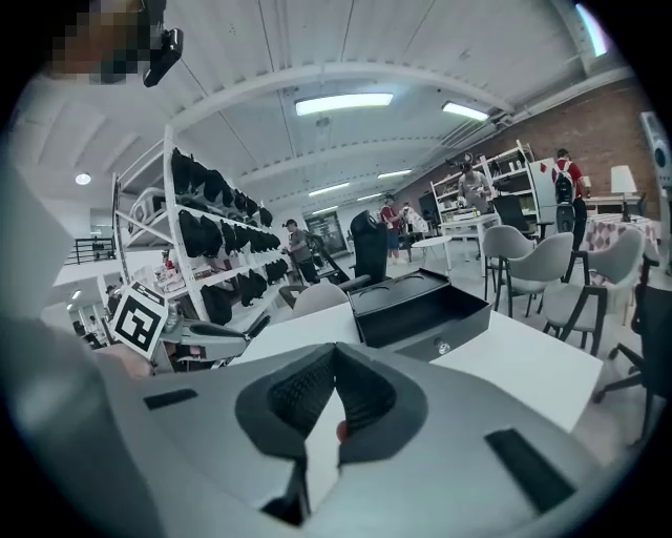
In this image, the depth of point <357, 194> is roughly 4.58 meters.
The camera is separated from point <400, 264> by 3.48 meters.
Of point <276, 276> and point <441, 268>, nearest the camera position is point <276, 276>.
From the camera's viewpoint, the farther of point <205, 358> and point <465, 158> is point <465, 158>.
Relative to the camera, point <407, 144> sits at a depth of 2.99 meters.
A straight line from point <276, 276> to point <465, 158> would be 4.86 meters long.
